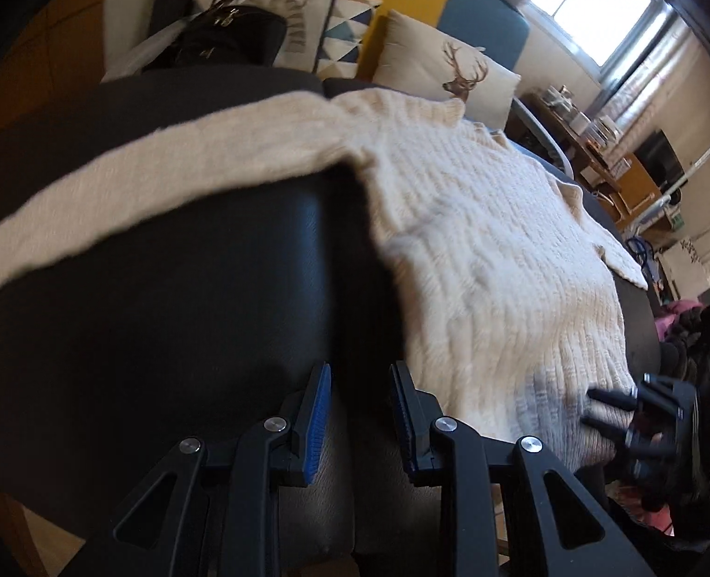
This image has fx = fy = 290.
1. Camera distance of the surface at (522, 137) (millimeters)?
I'd estimate 1203 millimeters.
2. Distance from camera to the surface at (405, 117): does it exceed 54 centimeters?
no
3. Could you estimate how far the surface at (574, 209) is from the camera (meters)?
It's 0.403 meters away.
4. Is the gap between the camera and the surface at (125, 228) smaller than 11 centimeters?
no
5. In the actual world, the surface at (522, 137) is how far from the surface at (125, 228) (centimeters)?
Roughly 168.5 centimeters.
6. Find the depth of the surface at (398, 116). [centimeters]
I'd say 29.5 centimeters.
